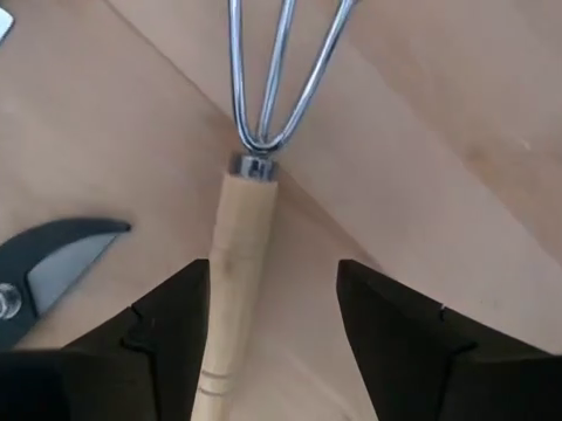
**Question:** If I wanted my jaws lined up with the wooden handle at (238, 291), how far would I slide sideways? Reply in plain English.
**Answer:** I need to move sideways to line up with the wooden handle at (238, 291), and the move is 0.011 m to the left.

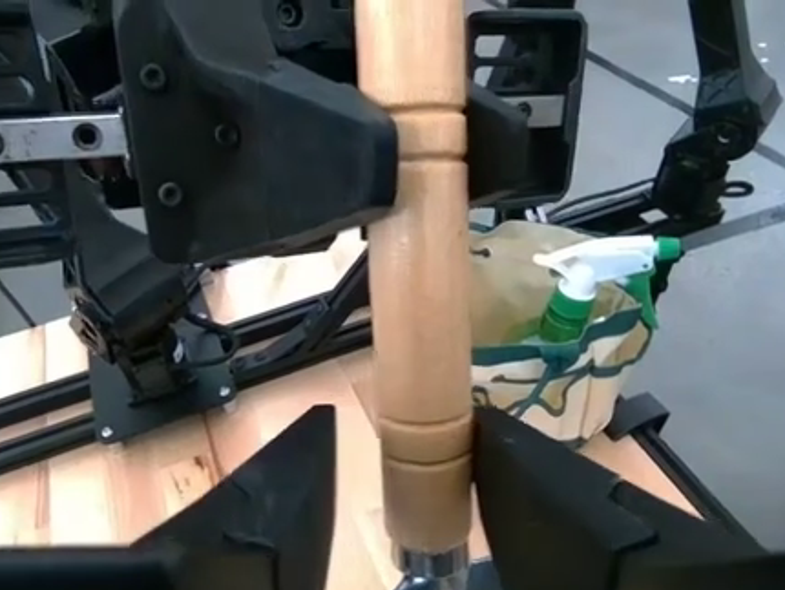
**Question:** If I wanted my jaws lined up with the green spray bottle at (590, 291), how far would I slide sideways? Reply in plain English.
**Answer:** I need to move sideways to line up with the green spray bottle at (590, 291), and the move is 0.160 m to the right.

